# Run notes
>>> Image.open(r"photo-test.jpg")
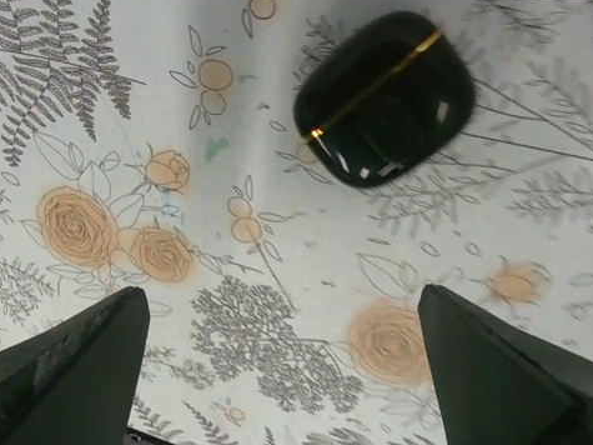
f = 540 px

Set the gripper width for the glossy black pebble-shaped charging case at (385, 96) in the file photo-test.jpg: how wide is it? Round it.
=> 5 centimetres
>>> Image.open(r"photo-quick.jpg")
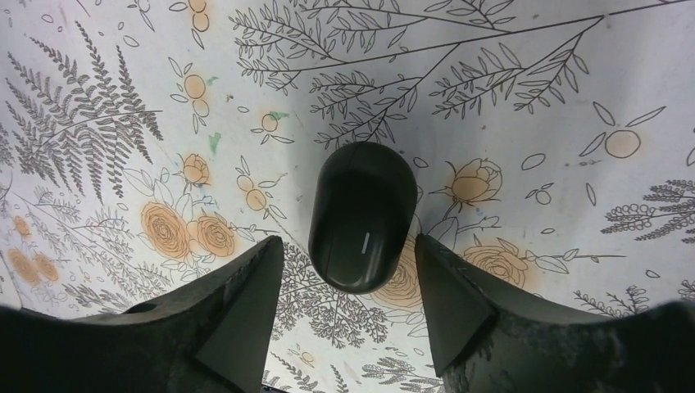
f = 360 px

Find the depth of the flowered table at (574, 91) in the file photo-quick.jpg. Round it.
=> 11 centimetres
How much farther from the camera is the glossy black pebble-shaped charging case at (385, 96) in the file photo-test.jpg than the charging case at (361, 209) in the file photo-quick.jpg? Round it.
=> 3 centimetres
